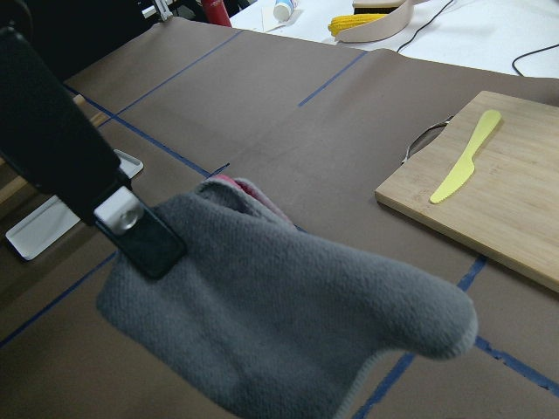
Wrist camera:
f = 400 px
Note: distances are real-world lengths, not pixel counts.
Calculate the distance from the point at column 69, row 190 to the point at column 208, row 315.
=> 67 millimeters
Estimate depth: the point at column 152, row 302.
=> 152 millimeters
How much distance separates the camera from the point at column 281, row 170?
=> 607 millimeters
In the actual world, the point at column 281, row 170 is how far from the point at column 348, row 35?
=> 589 millimeters
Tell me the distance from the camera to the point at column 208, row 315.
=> 145 millimeters
